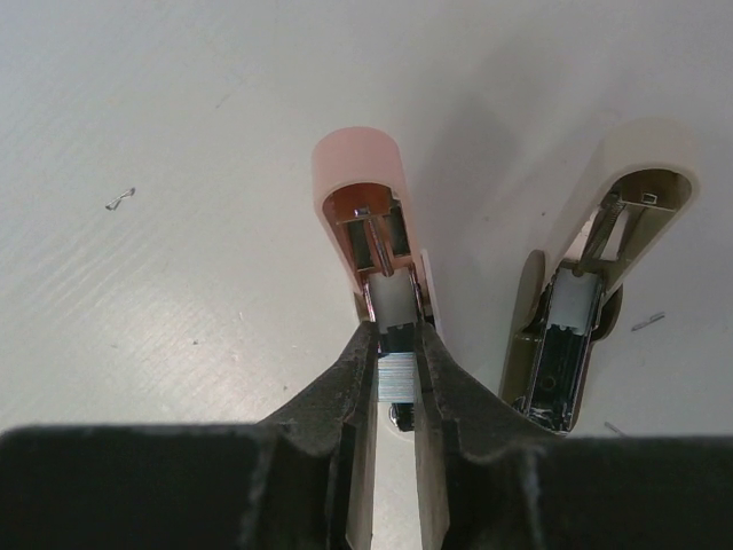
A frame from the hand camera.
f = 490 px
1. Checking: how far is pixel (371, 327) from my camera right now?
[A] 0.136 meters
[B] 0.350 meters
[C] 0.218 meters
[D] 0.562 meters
[A] 0.136 meters
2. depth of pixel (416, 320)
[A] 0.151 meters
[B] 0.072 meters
[A] 0.151 meters
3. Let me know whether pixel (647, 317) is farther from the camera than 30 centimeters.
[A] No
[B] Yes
[A] No
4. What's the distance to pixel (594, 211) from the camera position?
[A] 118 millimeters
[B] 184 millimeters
[A] 118 millimeters
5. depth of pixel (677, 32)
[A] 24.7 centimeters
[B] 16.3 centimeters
[B] 16.3 centimeters
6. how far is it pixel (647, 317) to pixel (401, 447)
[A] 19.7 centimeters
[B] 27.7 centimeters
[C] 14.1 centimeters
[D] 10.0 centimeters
[D] 10.0 centimeters
